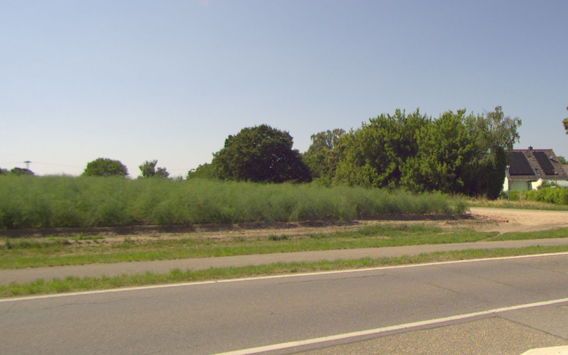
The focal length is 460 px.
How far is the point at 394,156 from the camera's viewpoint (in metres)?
63.6

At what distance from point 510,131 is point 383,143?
16.5 meters

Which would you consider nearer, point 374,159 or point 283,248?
point 283,248

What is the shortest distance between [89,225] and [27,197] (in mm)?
2064

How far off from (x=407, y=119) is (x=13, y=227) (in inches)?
2164

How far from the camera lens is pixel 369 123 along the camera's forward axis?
6705 centimetres

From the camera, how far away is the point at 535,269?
25.7 feet

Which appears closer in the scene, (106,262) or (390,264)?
(390,264)

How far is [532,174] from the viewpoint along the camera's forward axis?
243 ft

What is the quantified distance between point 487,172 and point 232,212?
4642 centimetres

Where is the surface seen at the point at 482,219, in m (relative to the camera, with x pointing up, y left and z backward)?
(-2.20, -10.88, -24.08)

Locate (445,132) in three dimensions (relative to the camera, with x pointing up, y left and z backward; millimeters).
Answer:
(5913, -21981, -60573)

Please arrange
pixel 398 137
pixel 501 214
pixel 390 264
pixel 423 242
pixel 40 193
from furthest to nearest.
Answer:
pixel 398 137, pixel 501 214, pixel 40 193, pixel 423 242, pixel 390 264

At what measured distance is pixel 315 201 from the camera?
20.4m

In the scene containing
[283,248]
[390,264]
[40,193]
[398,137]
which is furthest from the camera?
[398,137]

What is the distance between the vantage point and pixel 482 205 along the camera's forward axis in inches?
1425

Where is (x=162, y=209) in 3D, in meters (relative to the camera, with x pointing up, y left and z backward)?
(-1.16, 4.50, -18.04)

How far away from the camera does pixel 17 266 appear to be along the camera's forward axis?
11028 millimetres

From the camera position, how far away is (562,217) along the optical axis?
81.1ft

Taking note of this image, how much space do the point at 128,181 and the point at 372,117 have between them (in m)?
47.7

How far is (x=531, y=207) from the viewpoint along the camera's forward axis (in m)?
33.5

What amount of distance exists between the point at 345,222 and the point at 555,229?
916 centimetres

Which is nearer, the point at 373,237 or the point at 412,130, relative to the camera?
the point at 373,237
